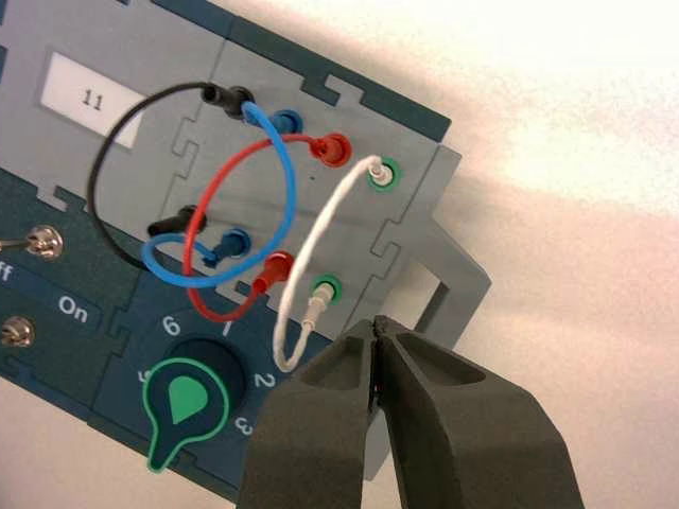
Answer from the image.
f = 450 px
[INFO] the surface at column 231, row 179 compared to the surface at column 48, row 453, nearer: surface at column 231, row 179
[INFO] the green knob depth estimate (centimeters): 20.0
[INFO] white label pixel: column 92, row 98
[INFO] bottom switch (x, y): column 7, row 335
[INFO] top switch (x, y): column 41, row 242
